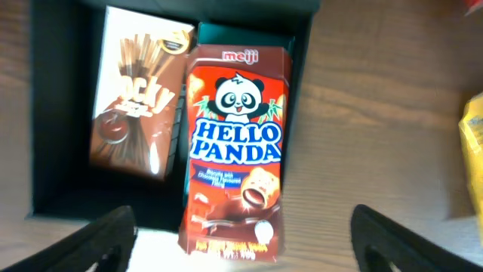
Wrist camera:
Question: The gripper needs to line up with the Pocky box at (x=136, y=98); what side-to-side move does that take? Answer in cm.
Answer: About 9.3 centimeters left.

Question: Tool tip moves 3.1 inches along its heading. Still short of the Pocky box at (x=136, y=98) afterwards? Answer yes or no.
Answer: Yes

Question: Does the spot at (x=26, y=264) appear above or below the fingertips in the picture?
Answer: In the picture, the spot at (x=26, y=264) is below the fingertips.

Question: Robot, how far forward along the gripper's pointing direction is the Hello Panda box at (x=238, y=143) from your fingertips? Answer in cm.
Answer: About 9.0 centimeters along the axis.

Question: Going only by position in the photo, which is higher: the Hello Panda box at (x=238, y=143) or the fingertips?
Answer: In the photo, the Hello Panda box at (x=238, y=143) appears higher than the fingertips.

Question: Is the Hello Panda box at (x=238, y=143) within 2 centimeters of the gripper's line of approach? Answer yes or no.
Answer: Yes

